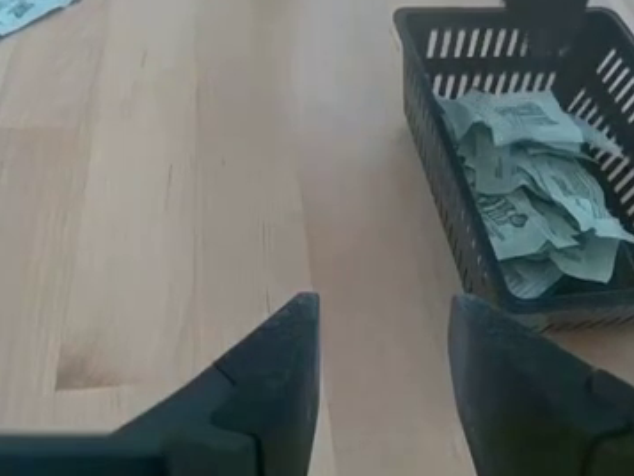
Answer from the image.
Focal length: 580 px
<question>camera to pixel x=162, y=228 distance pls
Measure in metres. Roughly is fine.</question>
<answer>0.24 metres</answer>
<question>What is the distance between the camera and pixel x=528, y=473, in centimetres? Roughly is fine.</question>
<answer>7 centimetres</answer>
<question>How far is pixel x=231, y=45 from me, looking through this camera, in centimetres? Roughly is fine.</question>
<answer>32 centimetres</answer>
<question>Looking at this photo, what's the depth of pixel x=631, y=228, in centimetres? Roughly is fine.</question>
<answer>26 centimetres</answer>
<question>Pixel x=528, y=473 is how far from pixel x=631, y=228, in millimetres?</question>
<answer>219 millimetres</answer>
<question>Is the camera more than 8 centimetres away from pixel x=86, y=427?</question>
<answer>yes</answer>
